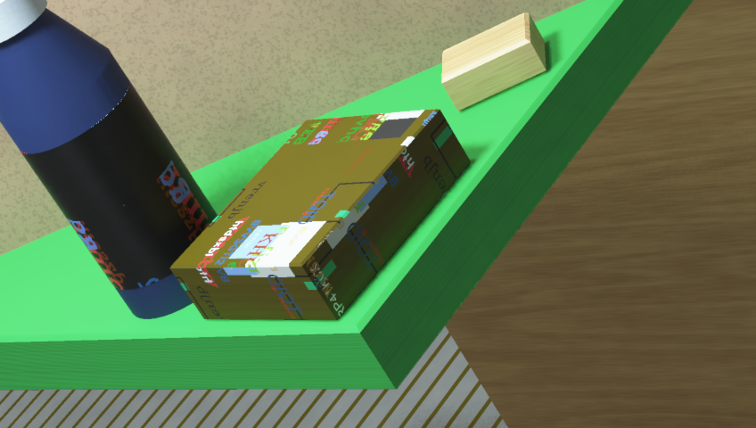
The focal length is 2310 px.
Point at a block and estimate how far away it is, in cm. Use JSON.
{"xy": [493, 61], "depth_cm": 88.7}
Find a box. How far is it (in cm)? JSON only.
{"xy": [322, 217], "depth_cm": 82.1}
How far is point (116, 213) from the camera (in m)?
0.86
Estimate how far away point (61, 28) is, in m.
0.85
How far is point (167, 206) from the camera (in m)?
0.87
